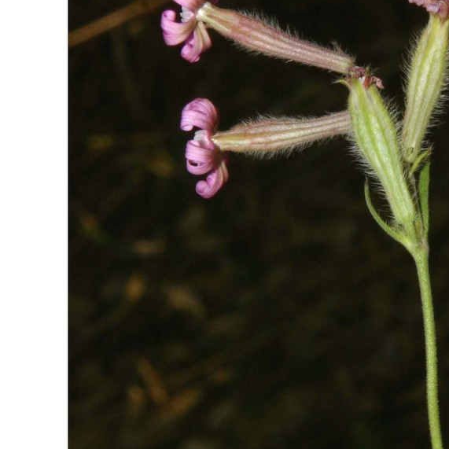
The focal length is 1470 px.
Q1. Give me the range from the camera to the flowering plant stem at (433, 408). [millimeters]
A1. 126 mm

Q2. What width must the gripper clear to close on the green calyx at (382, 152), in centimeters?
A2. 0.3 cm

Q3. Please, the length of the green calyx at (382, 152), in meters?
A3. 0.015 m

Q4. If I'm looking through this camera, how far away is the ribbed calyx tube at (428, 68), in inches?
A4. 5.2 in

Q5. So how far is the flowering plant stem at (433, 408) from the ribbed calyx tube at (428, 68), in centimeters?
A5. 3.0 cm

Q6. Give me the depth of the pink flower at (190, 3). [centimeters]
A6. 13.2 cm

